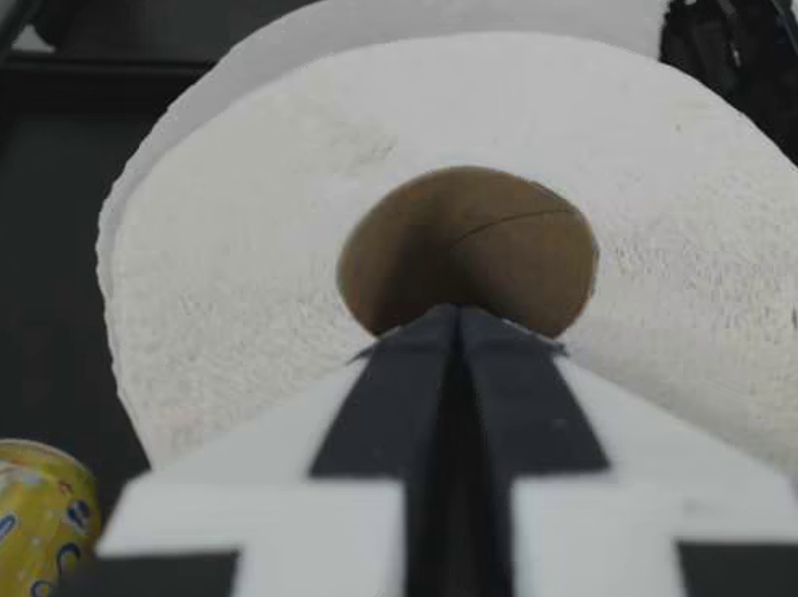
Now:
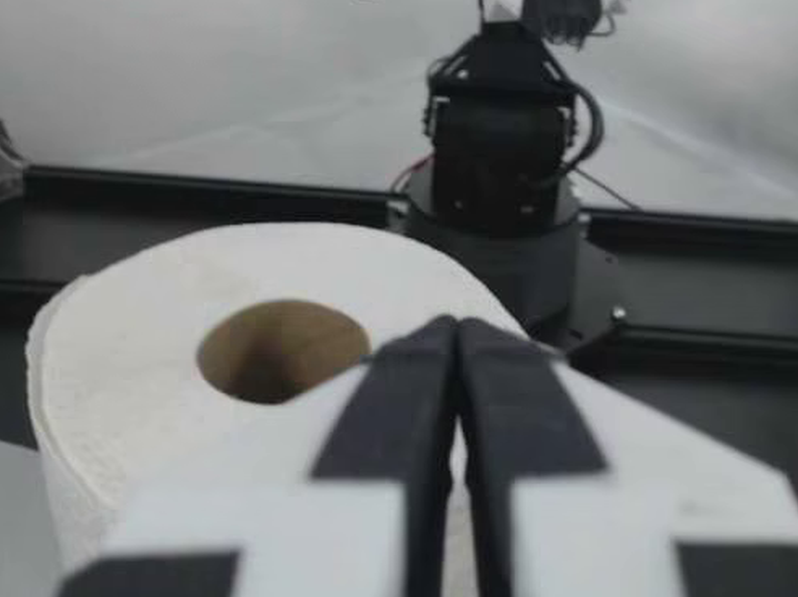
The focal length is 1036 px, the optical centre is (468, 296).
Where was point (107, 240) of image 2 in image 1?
[229, 5]
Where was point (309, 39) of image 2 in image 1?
out of view
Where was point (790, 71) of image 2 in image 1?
out of view
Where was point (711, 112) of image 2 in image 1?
out of view
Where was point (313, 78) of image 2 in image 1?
out of view
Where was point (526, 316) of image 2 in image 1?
[731, 81]
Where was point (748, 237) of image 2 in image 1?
out of view
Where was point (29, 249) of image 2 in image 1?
[144, 21]
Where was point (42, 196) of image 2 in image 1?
out of view
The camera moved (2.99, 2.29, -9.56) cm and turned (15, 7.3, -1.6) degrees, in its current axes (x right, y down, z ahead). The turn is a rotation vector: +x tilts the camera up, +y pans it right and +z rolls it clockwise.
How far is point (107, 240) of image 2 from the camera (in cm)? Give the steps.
In image 1: (229, 5)
Lens distortion: small
Without the rotation = (229, 5) rotated by (-15, -7.3, 1.6) degrees = (101, 270)
Parallax in y = 270 - 240 = 30 px
Pixels from centre = 270 - 296 = -26 px
Depth = (focal length * move down - pixels from centre * move ahead) / parallax = (1036 * 2.29 - (-26) * (-9.56)) / 30 = (2372.44 - 248.56) / 30 = 2123.88 / 30 = 70.8 cm
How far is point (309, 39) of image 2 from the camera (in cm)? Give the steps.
In image 1: out of view, so can't triangulate
Depth by eye: about 76.7 cm
